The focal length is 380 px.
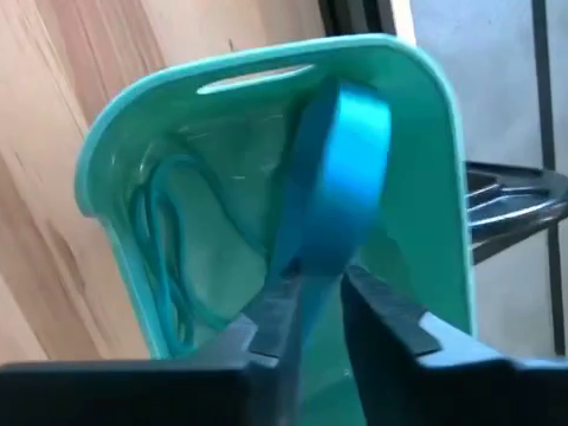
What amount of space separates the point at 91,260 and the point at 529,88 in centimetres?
163.4

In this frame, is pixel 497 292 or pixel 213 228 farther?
pixel 497 292

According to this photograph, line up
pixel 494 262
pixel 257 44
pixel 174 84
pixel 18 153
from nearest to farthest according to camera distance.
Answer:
pixel 174 84, pixel 18 153, pixel 257 44, pixel 494 262

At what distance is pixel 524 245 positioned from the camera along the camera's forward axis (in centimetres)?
152.1

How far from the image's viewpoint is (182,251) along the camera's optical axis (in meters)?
0.148

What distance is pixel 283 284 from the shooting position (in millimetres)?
86

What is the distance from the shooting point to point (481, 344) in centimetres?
6.2

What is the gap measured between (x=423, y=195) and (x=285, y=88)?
0.189 ft

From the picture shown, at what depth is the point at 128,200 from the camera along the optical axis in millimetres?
131

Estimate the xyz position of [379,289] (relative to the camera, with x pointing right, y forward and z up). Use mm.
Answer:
(21, 84, -17)

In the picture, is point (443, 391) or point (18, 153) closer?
point (443, 391)

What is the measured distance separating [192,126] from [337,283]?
0.076 meters

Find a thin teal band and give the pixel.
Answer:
(160, 225)

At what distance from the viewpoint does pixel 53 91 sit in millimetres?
126

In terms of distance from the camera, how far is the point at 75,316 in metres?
0.140

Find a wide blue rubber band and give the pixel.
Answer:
(336, 154)

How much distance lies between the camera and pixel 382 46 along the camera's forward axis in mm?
100

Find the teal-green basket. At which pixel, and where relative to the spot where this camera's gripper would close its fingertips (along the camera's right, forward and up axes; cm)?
(258, 65), offset (-1.8, -1.8, 5.4)

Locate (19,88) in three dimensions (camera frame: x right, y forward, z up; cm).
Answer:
(-8.4, 12.2, 4.0)

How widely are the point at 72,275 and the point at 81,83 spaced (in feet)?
0.218
